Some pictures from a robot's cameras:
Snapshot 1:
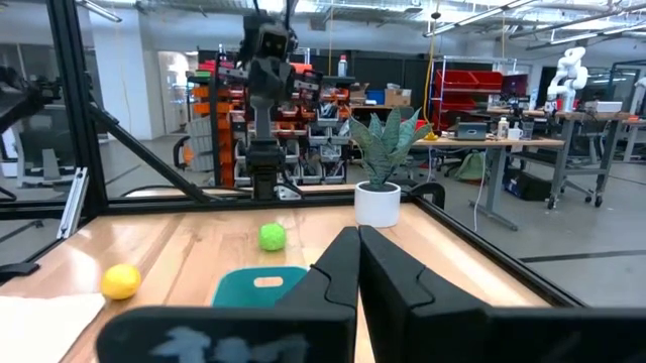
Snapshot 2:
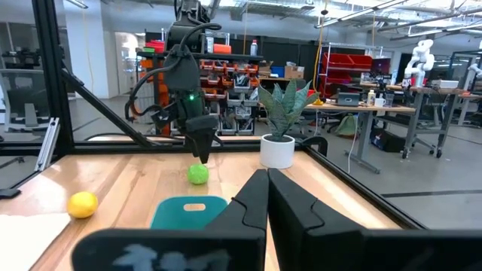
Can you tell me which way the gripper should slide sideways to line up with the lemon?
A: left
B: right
A: left

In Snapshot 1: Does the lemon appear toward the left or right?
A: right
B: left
B: left

